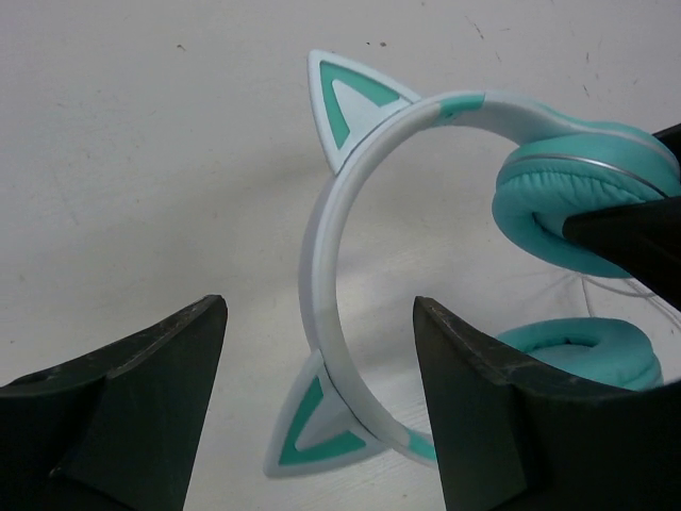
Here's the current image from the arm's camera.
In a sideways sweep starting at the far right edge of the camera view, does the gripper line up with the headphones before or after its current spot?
before
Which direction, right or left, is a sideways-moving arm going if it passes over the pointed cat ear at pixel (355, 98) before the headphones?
right
